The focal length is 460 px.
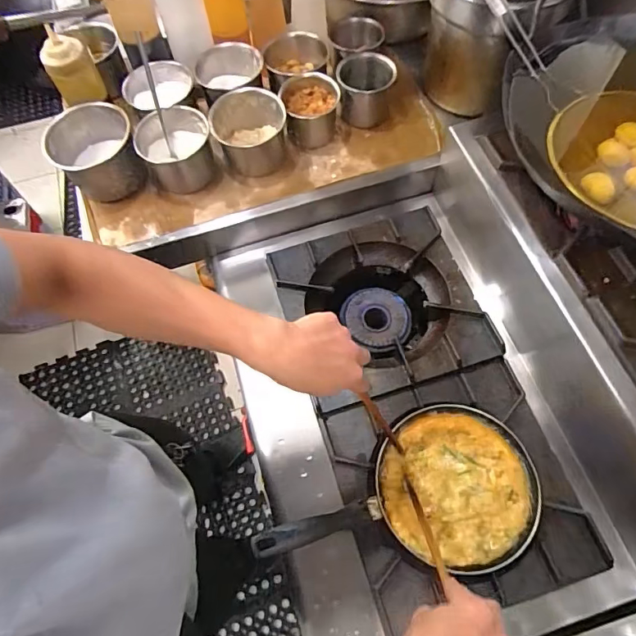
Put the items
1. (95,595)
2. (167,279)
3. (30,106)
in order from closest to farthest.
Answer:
(95,595) → (167,279) → (30,106)

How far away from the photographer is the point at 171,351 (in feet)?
4.938

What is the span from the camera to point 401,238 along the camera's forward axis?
794 mm

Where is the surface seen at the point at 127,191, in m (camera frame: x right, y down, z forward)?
(-0.326, -0.217, 0.786)

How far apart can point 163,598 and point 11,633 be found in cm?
15.9

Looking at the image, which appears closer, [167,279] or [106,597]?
[106,597]

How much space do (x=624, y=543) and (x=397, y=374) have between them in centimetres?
36.1

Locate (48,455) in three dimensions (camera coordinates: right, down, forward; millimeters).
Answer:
(-197, 101, 335)

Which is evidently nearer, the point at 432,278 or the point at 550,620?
the point at 550,620

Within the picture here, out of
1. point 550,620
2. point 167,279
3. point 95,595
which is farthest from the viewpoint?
point 550,620

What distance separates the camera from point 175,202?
2.544 ft

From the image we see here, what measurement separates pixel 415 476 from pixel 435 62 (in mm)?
677

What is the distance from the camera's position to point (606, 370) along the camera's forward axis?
561mm

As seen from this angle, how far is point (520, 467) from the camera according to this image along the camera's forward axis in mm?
597

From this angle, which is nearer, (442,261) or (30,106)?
(442,261)

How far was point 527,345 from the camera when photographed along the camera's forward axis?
2.487ft

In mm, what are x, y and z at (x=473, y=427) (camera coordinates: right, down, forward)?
(210, 148, 621)

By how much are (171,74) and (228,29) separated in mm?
134

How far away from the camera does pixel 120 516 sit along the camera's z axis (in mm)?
357

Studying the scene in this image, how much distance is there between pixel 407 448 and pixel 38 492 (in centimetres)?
44.2

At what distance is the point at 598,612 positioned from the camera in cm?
55.9

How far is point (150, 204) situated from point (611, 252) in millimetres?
695

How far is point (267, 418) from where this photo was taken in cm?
131.4
